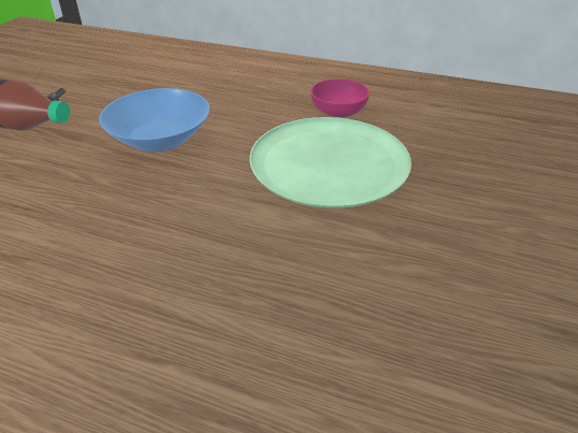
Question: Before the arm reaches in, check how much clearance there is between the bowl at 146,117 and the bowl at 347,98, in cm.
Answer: 16

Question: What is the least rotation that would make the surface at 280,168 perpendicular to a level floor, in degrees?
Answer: 90

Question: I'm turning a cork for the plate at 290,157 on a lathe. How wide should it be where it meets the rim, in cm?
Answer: 20

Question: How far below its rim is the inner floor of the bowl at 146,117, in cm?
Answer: 4

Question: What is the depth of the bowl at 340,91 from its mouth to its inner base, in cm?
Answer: 3

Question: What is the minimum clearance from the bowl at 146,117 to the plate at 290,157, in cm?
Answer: 7

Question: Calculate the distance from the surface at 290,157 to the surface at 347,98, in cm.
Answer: 19

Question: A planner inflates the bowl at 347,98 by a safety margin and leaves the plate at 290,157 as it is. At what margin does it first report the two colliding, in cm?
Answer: 1

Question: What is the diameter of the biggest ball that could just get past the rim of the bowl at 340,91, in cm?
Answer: 8

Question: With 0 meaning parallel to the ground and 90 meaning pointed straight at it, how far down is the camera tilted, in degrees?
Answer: 40

